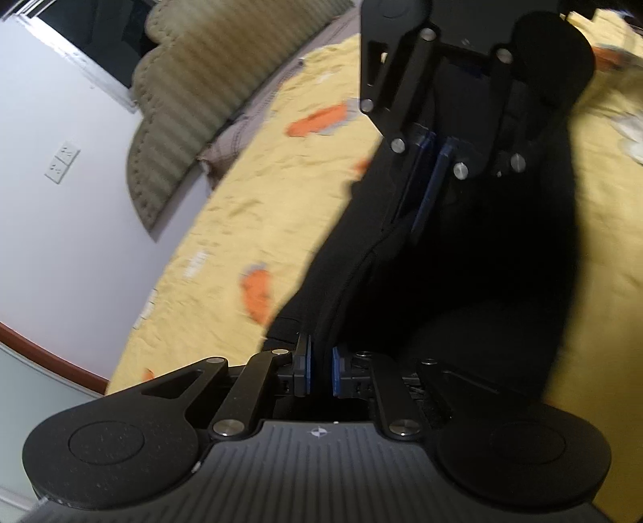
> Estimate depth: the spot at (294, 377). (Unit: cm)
The spot at (294, 377) sits about 10.2 centimeters away.
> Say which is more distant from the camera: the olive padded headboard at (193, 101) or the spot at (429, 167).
Probably the olive padded headboard at (193, 101).
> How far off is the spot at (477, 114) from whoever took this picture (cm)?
It's about 10.5 centimeters away.
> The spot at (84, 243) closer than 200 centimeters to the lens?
Yep.
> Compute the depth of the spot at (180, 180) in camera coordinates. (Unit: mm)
Its depth is about 1196 millimeters.
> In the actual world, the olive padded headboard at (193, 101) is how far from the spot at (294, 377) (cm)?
About 143.8 centimeters, straight-line.
